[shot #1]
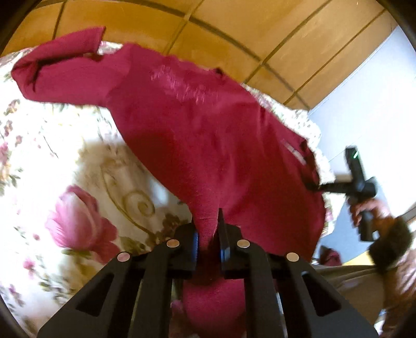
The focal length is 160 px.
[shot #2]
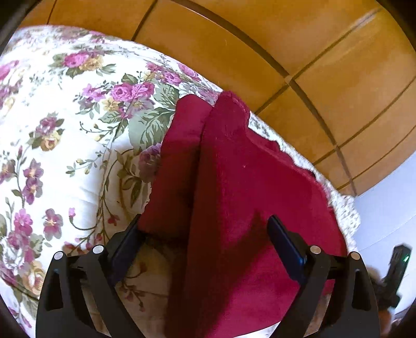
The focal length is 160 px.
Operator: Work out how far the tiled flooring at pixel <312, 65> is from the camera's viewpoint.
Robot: 29.3 cm.
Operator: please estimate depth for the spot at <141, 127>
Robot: 15.0 cm.
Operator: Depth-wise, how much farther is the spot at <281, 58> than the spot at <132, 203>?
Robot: 18.7 cm.
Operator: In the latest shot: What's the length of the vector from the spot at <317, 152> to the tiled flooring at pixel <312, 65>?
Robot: 37.0 cm.
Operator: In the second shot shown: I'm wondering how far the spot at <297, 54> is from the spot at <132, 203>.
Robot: 47.3 cm.
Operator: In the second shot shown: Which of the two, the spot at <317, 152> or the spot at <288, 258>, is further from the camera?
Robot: The spot at <317, 152>.
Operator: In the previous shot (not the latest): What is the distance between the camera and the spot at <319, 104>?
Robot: 100.7 cm.
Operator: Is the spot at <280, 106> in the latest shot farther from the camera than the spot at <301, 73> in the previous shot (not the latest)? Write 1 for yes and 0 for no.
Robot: 0
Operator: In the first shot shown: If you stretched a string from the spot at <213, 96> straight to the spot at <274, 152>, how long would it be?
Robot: 15.2 cm.
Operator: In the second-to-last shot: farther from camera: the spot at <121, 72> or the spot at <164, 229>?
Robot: The spot at <121, 72>.
